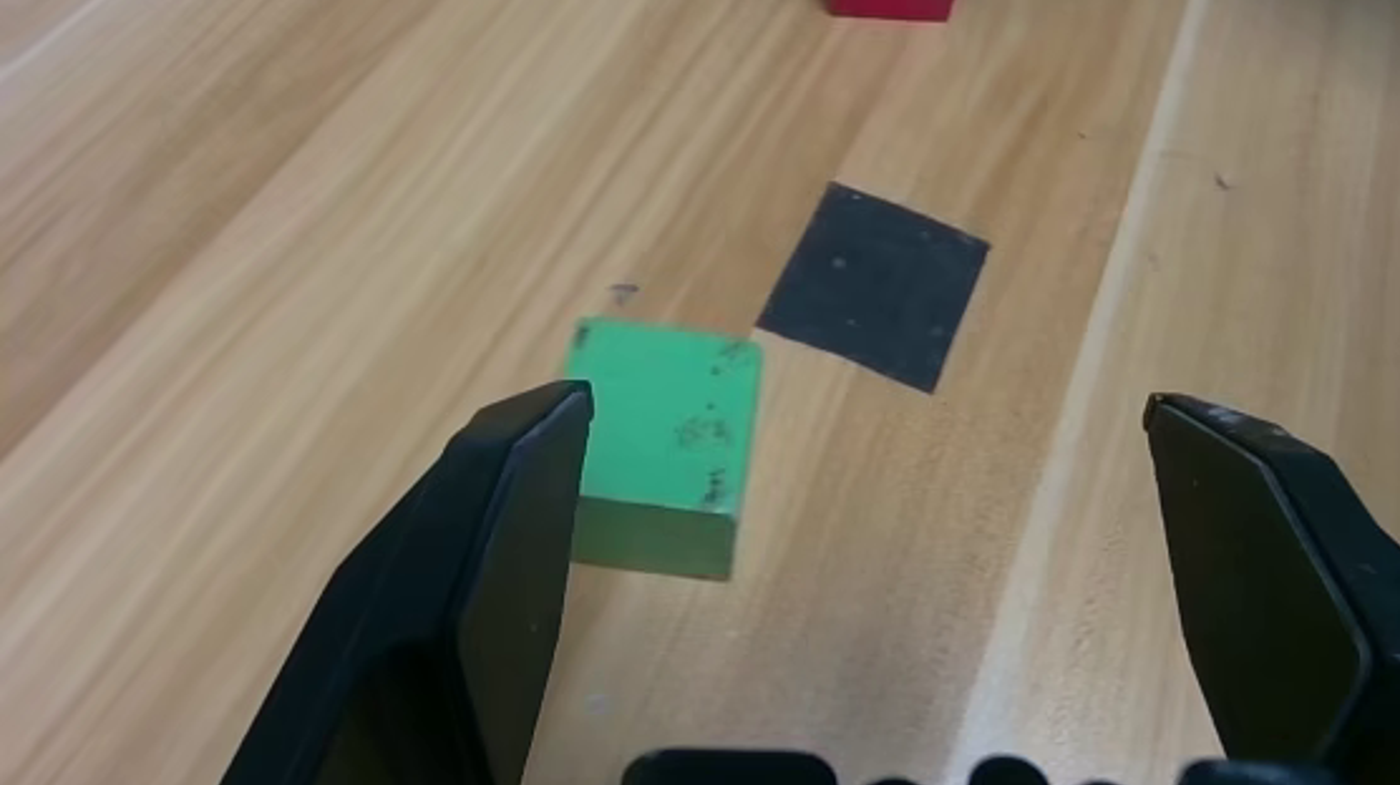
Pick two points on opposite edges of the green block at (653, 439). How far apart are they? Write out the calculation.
True size ~ 5.1 cm
Opposite edges: (636, 566), (668, 330)
Size in the image = sqrt((668 - 636)**2 + (566 - 330)**2) = 238 px
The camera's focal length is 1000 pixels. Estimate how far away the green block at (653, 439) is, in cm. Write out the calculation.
Distance from the camera = focal length * true size / size in the image = 1000 * 5.1 / 238 = 21.4 cm
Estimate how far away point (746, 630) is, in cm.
21.3
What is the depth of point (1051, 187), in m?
0.29
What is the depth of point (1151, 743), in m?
0.21
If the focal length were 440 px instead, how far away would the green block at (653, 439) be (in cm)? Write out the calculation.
Distance from the camera = focal length * true size / size in the image = 440 * 5.1 / 238 = 9.4 cm
